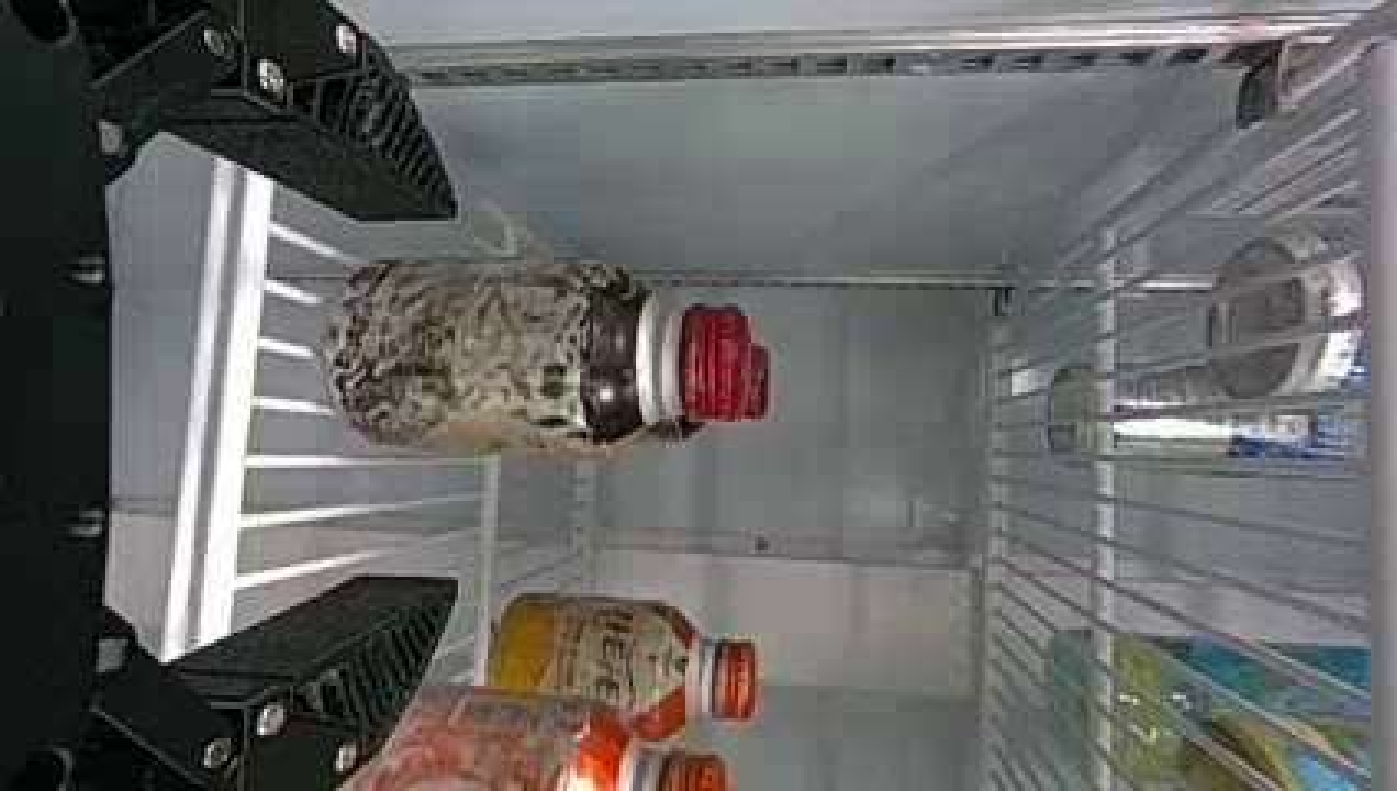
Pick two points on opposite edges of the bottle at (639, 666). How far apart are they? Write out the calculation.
Physical size ≈ 12.7 cm
Opposite edges: (505, 620), (751, 704)
Size in pixels = √((751 - 505)² + (704 - 620)²) = 260 px
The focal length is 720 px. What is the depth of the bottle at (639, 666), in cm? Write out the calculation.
Depth = focal length × physical size / size in pixels = 720 × 12.7 / 260 = 35.2 cm
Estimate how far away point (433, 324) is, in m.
0.216
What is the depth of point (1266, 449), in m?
0.319
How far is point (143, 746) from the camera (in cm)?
8.9
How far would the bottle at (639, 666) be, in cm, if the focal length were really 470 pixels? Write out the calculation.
Depth = focal length × physical size / size in pixels = 470 × 12.7 / 260 = 23.0 cm
